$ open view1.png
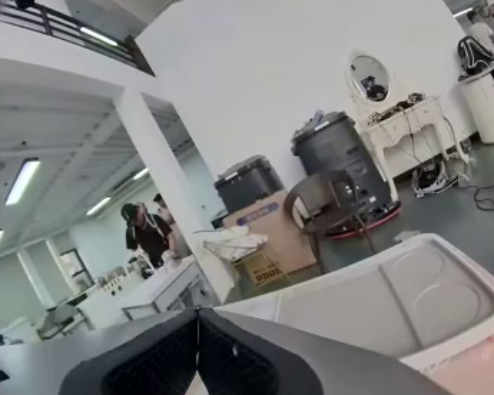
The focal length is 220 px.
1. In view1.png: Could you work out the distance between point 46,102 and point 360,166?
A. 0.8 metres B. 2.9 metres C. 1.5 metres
B. 2.9 metres
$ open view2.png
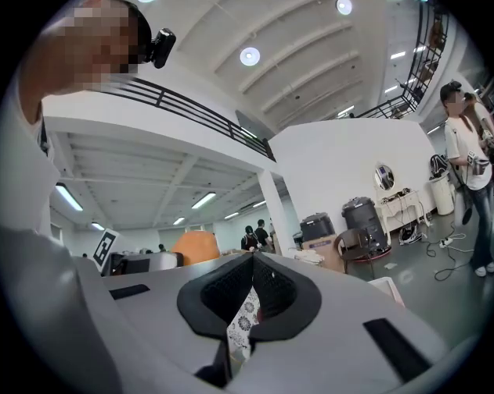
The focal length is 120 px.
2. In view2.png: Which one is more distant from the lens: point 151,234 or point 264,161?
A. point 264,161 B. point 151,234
B. point 151,234
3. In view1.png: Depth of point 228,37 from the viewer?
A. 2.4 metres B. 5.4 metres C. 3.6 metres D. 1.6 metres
A. 2.4 metres
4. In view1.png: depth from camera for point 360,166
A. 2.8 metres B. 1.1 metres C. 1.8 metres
C. 1.8 metres
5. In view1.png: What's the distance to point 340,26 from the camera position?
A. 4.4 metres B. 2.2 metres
B. 2.2 metres
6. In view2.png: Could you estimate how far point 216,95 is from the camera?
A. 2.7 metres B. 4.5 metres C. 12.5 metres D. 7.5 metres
A. 2.7 metres
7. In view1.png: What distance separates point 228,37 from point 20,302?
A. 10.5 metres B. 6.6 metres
B. 6.6 metres
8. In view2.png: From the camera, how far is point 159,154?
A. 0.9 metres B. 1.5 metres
B. 1.5 metres
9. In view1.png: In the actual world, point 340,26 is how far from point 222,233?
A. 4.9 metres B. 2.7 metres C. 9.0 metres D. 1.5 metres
B. 2.7 metres
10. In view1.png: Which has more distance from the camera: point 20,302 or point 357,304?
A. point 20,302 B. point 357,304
A. point 20,302
